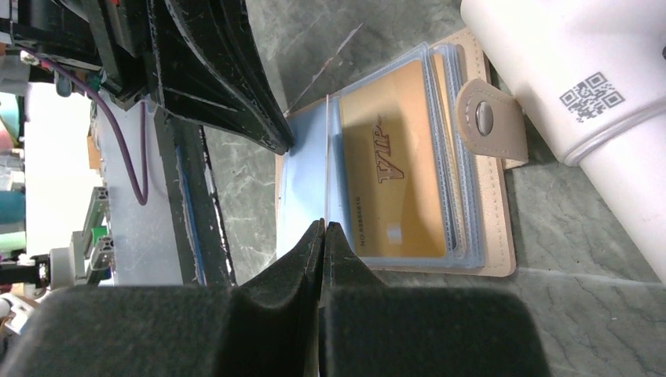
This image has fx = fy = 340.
- which is deeper the surface at (301, 166) or the surface at (630, 118)
= surface at (301, 166)
- Checking: how far is the surface at (432, 67) from my camera right now (cm)?
= 14.5
- How far does the surface at (236, 257) lie from the point of view of this shot (cm)?
= 30.5
- how far is the surface at (432, 67) from the surface at (630, 118) in real life
In cm, please.
= 7.8
- Let me check the distance from the surface at (301, 166) to the surface at (87, 137). In cm, please.
= 304.7
- The surface at (87, 137) or the surface at (224, 234), farther from camera?
= surface at (87, 137)
- Tell me the distance from the camera to the surface at (42, 151). In cm, please.
= 241.6
- What is the direct line distance between the surface at (236, 257) and the surface at (224, 234) (cm)?
= 3.1
